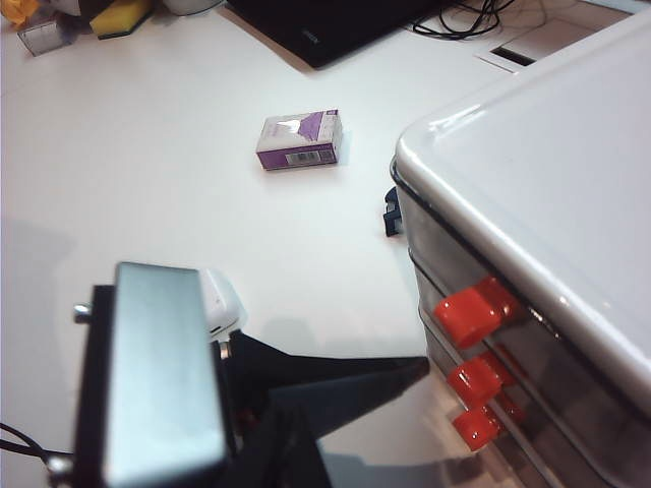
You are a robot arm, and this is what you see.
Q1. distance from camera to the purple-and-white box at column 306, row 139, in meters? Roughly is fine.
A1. 0.43 meters.

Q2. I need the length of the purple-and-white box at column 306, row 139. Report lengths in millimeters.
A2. 80 millimeters.

